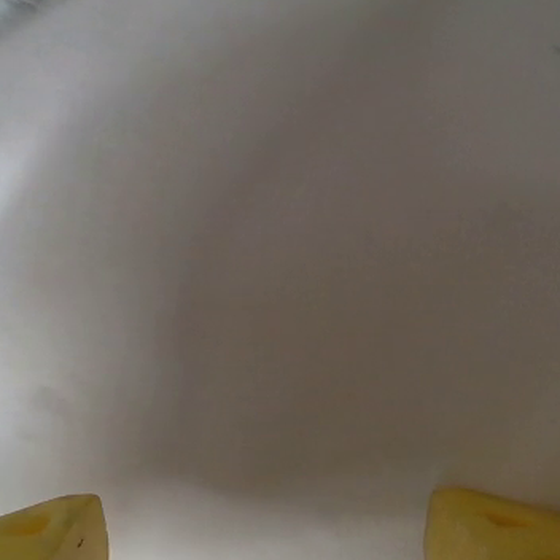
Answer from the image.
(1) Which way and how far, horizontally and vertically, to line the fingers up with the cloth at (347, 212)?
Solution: Move the gripper 1.3 cm right and 4.0 cm up.
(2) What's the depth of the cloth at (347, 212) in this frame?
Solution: 9.9 cm or so.
